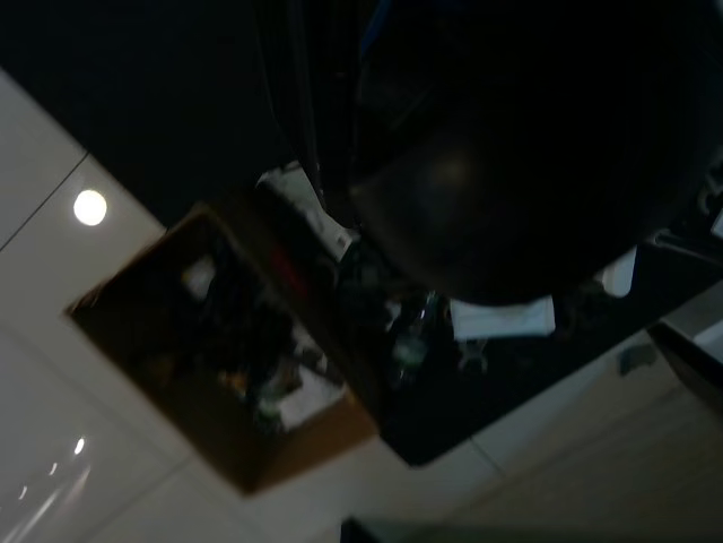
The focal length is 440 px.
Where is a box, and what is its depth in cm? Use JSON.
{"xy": [264, 232], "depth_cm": 65.9}
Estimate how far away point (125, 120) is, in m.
0.671
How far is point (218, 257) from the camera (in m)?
0.629
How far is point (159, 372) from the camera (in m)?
0.602
